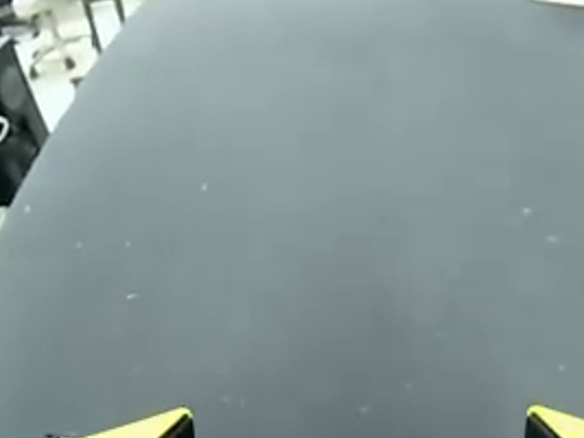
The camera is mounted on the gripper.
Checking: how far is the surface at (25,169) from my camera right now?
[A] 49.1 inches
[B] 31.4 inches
[A] 49.1 inches
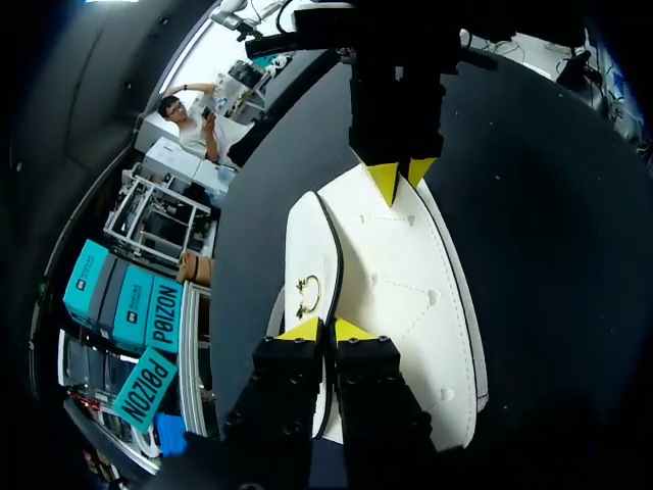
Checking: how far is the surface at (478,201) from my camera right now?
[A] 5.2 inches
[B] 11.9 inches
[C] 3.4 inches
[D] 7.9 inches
[A] 5.2 inches
